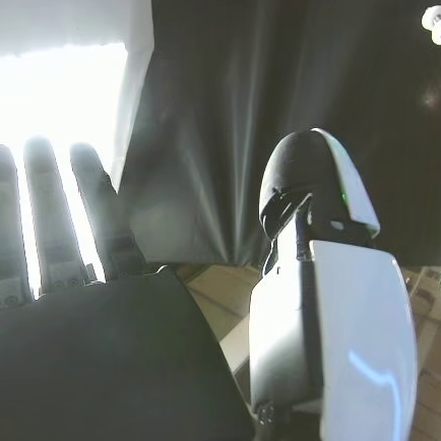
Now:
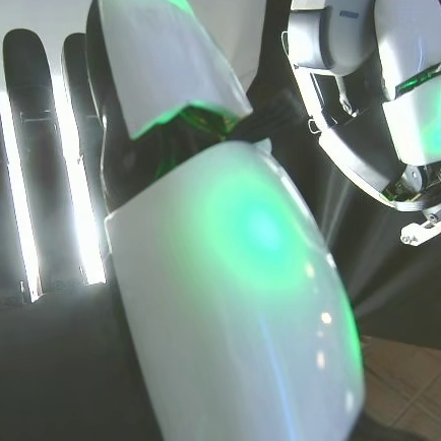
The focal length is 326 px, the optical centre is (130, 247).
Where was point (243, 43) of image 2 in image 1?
[135, 25]
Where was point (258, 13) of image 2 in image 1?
[144, 0]
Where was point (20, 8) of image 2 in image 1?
out of view
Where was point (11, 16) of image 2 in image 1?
out of view
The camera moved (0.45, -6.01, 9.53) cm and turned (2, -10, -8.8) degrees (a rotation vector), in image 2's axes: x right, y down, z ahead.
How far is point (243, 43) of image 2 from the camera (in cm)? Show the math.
Same point in image 1: (135, 25)
Lens distortion: too large to triangulate
Estimated depth: about 39.1 cm
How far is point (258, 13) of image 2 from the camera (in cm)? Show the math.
Same point in image 1: (144, 0)
Lens distortion: too large to triangulate
Estimated depth: about 37.1 cm
